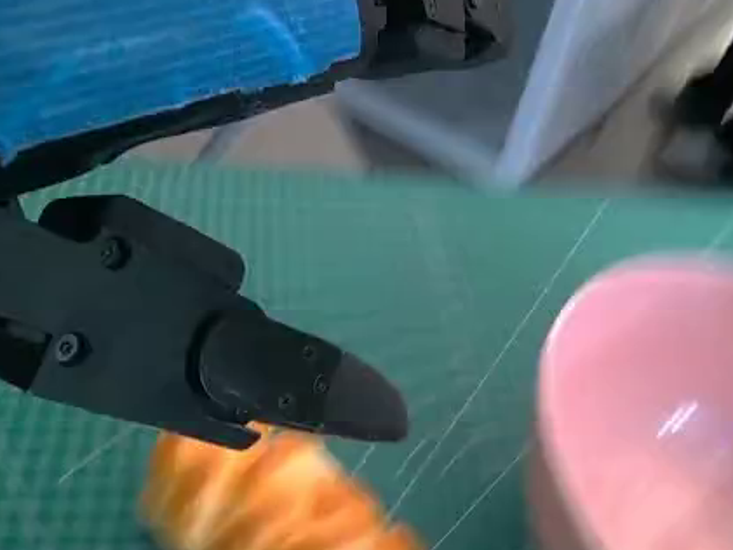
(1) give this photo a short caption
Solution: robot gripper over a green work surface
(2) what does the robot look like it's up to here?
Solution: probably picking up an item
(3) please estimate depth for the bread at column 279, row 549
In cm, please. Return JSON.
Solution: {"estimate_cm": 23.7}
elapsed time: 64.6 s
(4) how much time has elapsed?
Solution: 64.6 s
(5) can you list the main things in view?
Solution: black gripper, pink bowl, orange-brown bread-like item, green mat
